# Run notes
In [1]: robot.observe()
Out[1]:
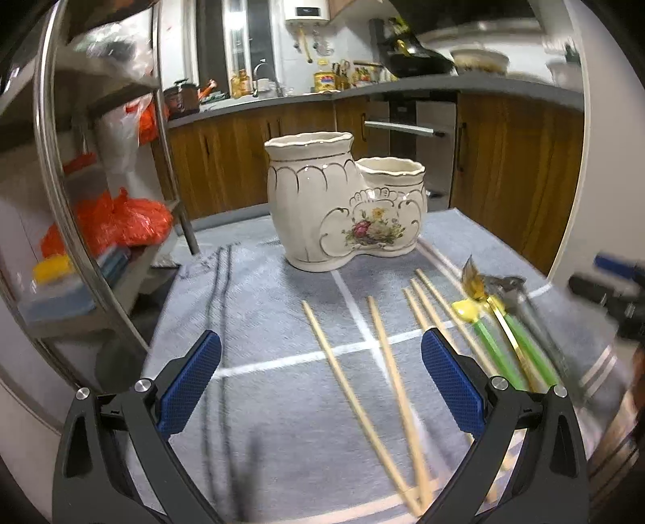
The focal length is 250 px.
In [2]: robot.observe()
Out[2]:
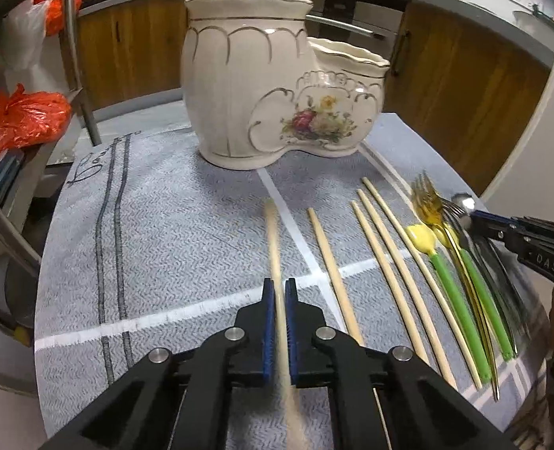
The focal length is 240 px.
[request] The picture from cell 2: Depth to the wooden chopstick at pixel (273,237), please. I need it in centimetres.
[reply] It's about 15.3 centimetres away.
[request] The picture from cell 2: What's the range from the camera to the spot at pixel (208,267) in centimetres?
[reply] Roughly 13.5 centimetres from the viewpoint.
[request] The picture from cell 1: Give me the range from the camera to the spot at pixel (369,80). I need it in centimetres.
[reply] It's roughly 146.2 centimetres from the lens.
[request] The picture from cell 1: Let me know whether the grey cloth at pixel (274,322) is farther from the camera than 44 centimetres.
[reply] Nope.
